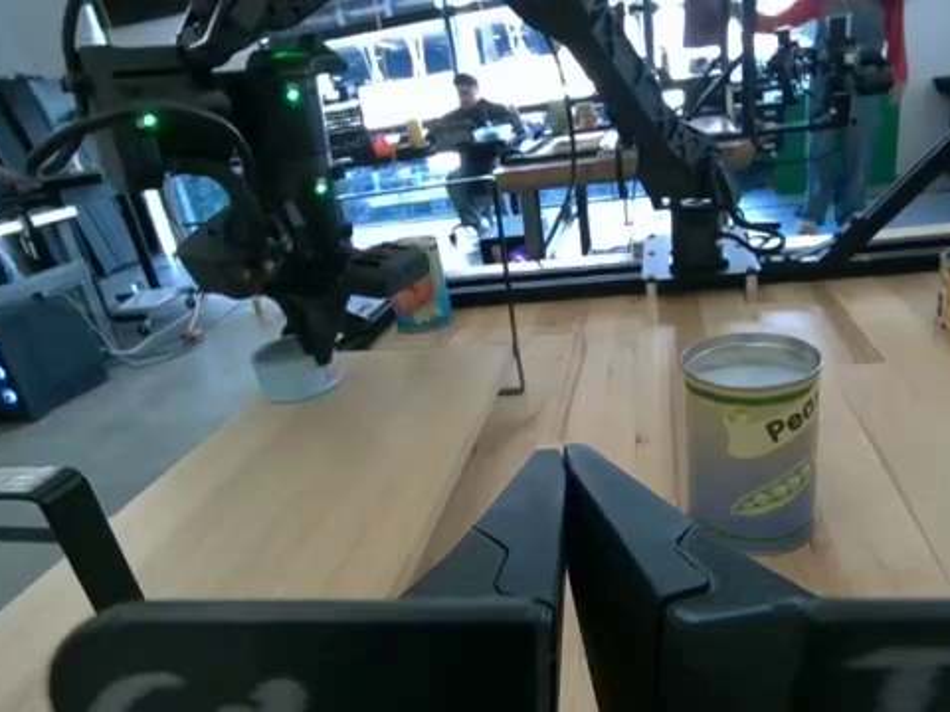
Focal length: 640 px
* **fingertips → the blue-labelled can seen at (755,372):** 23.3 centimetres.
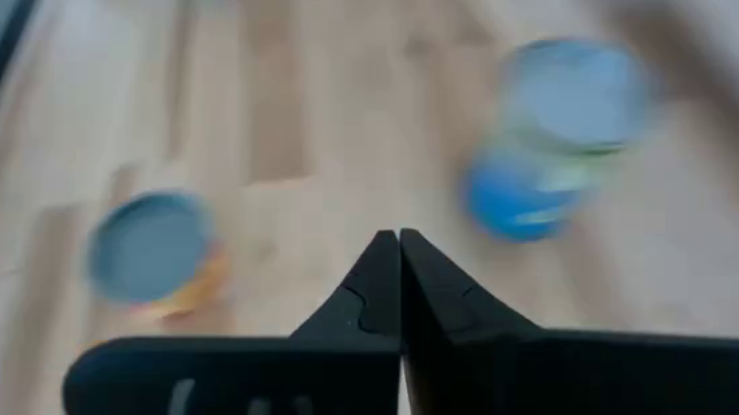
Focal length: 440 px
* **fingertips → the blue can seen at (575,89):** 14.4 centimetres.
